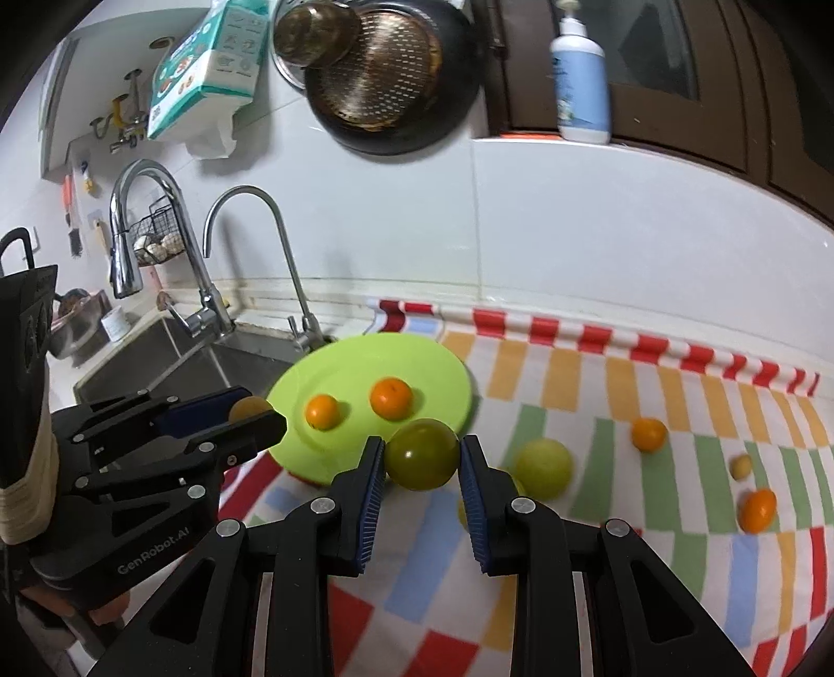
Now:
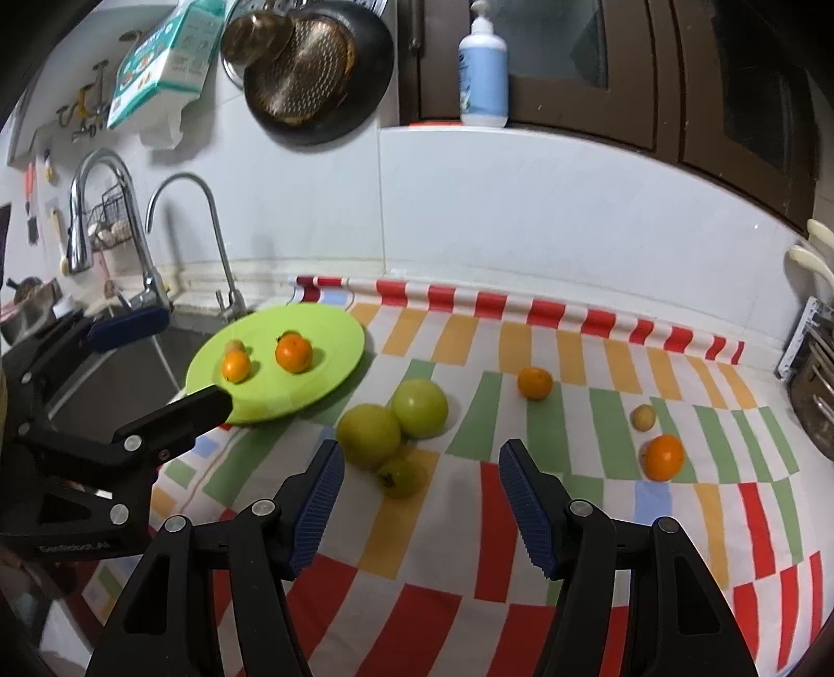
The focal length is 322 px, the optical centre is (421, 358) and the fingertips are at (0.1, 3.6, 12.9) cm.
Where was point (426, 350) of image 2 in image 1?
[534, 392]
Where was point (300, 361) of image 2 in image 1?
[400, 408]
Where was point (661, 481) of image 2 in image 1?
[753, 533]
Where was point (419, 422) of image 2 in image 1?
[546, 487]
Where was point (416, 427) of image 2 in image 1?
[542, 491]
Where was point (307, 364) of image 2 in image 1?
[407, 411]
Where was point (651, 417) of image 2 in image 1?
[748, 466]
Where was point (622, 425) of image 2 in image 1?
[722, 475]
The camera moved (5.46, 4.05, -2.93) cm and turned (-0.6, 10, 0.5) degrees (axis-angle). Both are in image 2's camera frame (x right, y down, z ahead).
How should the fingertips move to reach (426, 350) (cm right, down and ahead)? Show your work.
Match in image 1: (534, 392)
Lens distortion: too large to triangulate
Estimated depth: about 36.5 cm
Right of the camera = (x - centre x) * depth / focal length = (426 - 421) * 36.5 / 322 = 0.6 cm
Down from the camera = (y - centre y) * depth / focal length = (350 - 358) * 36.5 / 322 = -0.9 cm
From the fingertips = (right, down, depth) - fingertips = (0.6, -0.9, 36.5) - (0.1, 3.6, 12.9) = (0.5, -4.5, 23.6) cm
Would closing now pinch that exact spot? no
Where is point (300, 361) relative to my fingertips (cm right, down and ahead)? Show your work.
Match in image 1: (400, 408)
Lens distortion: small
Without the rotation = (400, 408) rotated by (0.6, -10, -0.5) degrees = (343, 406)
Disparity in y = 406 - 361 = 45 px
Pixels from centre = 406 - 358 = 48 px
Depth = (focal length * move down - pixels from centre * move ahead) / disparity = (322 * 4.05 - 48 * (-2.93)) / 45 = (1304.1 - (-140.64)) / 45 = 1444.74 / 45 = 32.1 cm
Right of the camera: about -12.6 cm
Down from the camera: about 0.3 cm
From the fingertips = (right, down, depth) - fingertips = (-12.6, 0.3, 32.1) - (0.1, 3.6, 12.9) = (-12.7, -3.3, 19.2) cm
Would closing now pinch that exact spot? no
